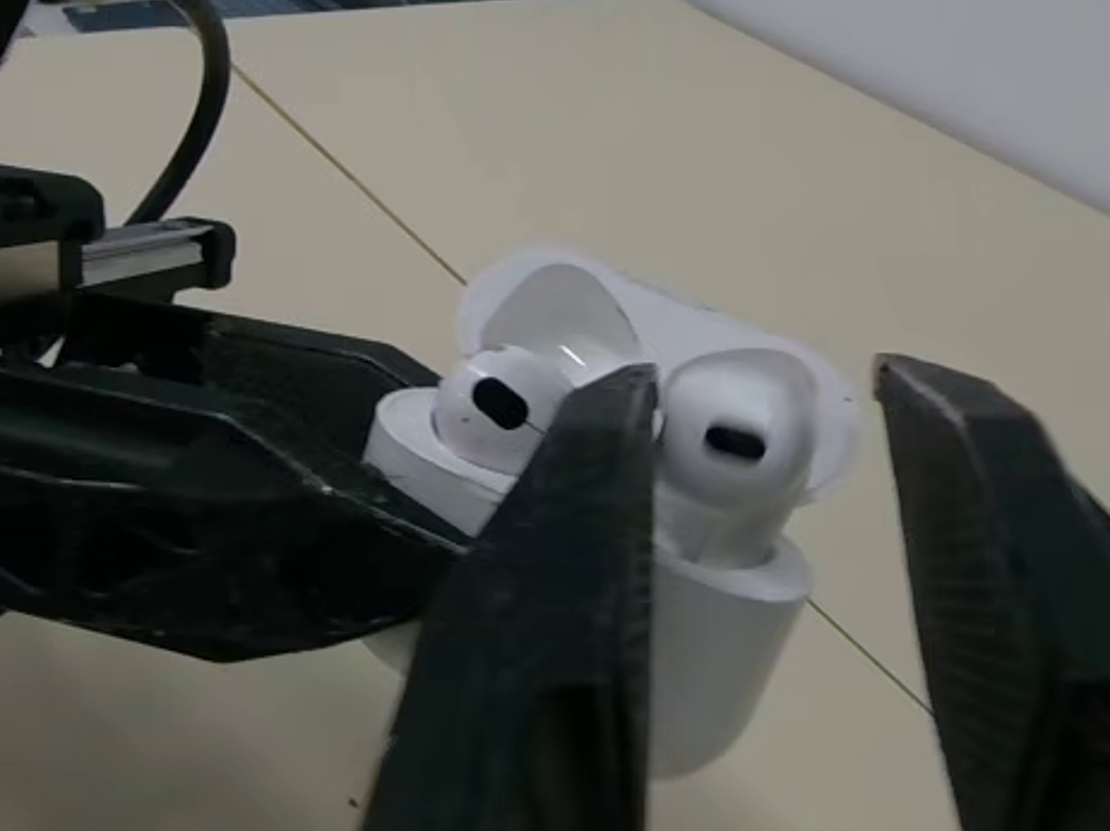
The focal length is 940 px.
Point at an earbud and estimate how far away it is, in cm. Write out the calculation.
Location: (498, 404)
Endpoints: (465, 457), (526, 350)
Span in the image = sqrt((526 - 465)^2 + (457 - 350)^2) = 123 px
Real span: about 1.3 cm
Depth = focal length * real span / span in the image = 940 * 1.3 / 123 = 9.9 cm
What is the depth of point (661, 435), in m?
0.093
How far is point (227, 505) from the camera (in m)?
0.081
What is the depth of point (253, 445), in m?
0.086
